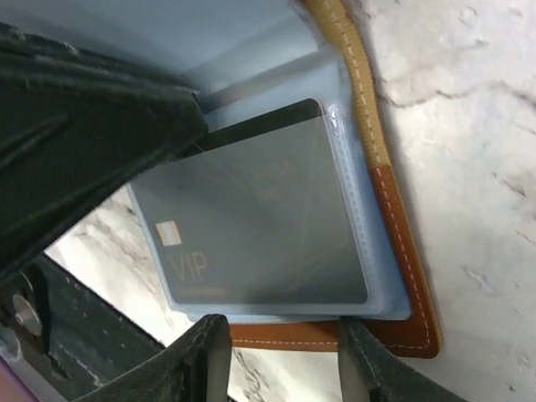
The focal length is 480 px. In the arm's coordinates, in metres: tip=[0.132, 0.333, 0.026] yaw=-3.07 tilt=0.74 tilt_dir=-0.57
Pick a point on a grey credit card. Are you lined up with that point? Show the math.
Grey credit card: at (243, 202)
Going straight down, the gripper lands at: (287, 322)
Error right in the image ≈ -0.014 m
Error up in the image ≈ 0.037 m
Image right, in the arm's axes = (cos(yaw), sin(yaw)) = (cos(-3.07), sin(-3.07)) = (-0.997, -0.072)
Image up, in the arm's axes = (-sin(yaw), cos(yaw)) = (0.072, -0.997)
Move = error right × image right + error up × image up = -0.014 × (-0.997, -0.072) + 0.037 × (0.072, -0.997) = (0.017, -0.036) m
New position = tip + move = (0.132, 0.333) + (0.017, -0.036) = (0.149, 0.297) m
Distance to move = √(0.017² + (-0.036)²) = 0.040 m
Lined up (within 0.02 m)? 0.040 ≥ 0.02, so no
